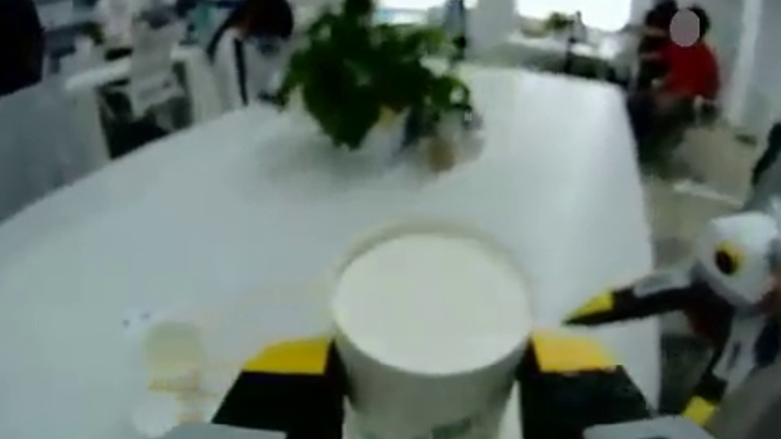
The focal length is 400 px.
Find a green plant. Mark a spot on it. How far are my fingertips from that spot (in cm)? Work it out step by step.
Where the fingertips would meet: at (412, 320), depth ≈ 12.4 cm
Green plant: at (361, 73), depth ≈ 67.4 cm
Ahead = object depth - fingertip depth = 67.4 - 12.4 = 55.0 cm
Right of the fingertips ≈ -9.9 cm
Down from the fingertips ≈ -21.8 cm
Total distance = √(ahead² + right² + down²) = √(55.0² + (-9.9)² + (-21.8)²) = 60.0 cm
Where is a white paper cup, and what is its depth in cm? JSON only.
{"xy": [430, 301], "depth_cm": 9.1}
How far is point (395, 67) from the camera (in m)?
0.704
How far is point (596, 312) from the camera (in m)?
0.291
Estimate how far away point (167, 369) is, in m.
0.256
